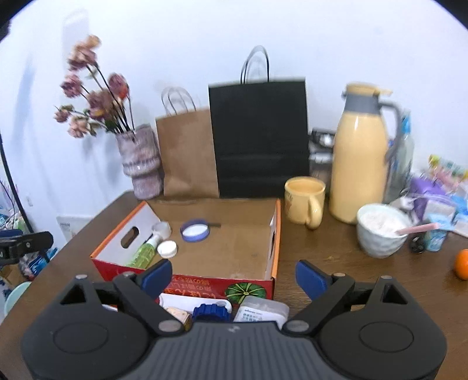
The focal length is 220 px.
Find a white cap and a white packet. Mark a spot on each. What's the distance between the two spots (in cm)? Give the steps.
White cap: at (167, 249), depth ≈ 42.7 cm
White packet: at (261, 314), depth ≈ 25.0 cm
Gap in the image plane ≈ 17.9 cm
Depth gap = 42.7 − 25.0 = 17.7 cm
Straight-line distance = √(gap in the image plane² + depth gap²) = √(17.9² + 17.7²) = 25.2 cm
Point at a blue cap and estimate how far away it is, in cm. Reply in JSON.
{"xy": [212, 312], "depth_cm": 25.2}
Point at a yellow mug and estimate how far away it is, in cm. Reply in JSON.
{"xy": [304, 202], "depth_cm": 45.6}
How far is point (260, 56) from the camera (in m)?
0.51
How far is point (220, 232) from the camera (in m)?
0.49
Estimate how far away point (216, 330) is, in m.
0.06
